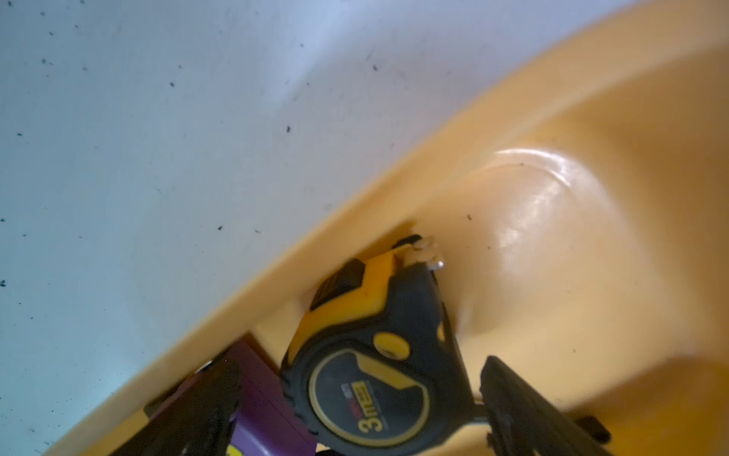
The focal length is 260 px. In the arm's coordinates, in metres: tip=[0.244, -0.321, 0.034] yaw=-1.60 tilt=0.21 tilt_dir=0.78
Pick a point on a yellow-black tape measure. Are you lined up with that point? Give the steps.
Yellow-black tape measure: at (367, 394)
Going straight down, the gripper lands at: (360, 369)
Gap right in the image ≈ 0.004 m
Gap up in the image ≈ 0.004 m
Image right, in the arm's axes = (cos(yaw), sin(yaw)) = (cos(-1.60), sin(-1.60)) = (-0.029, -1.000)
Image up, in the arm's axes = (-sin(yaw), cos(yaw)) = (1.000, -0.029)
Move = gap right × image right + gap up × image up = 0.004 × (-0.029, -1.000) + 0.004 × (1.000, -0.029) = (0.004, -0.004) m
New position = tip + move = (0.244, -0.321) + (0.004, -0.004) = (0.248, -0.325) m
Length of the move = √(0.004² + (-0.004)²) = 0.006 m
Lined up (within 0.02 m)? 0.006 < 0.02, so yes
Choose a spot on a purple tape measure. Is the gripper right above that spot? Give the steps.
Purple tape measure: at (268, 394)
Going straight down, the gripper lands at: (360, 369)
Gap right in the image ≈ -0.044 m
Gap up in the image ≈ -0.028 m
Image right, in the arm's axes = (cos(yaw), sin(yaw)) = (cos(-1.60), sin(-1.60)) = (-0.029, -1.000)
Image up, in the arm's axes = (-sin(yaw), cos(yaw)) = (1.000, -0.029)
Move = gap right × image right + gap up × image up = -0.044 × (-0.029, -1.000) + (-0.028) × (1.000, -0.029) = (-0.027, 0.045) m
New position = tip + move = (0.244, -0.321) + (-0.027, 0.045) = (0.217, -0.276) m
Length of the move = √((-0.027)² + 0.045²) = 0.052 m
Lined up (within 0.02 m)? 0.052 ≥ 0.02, so no
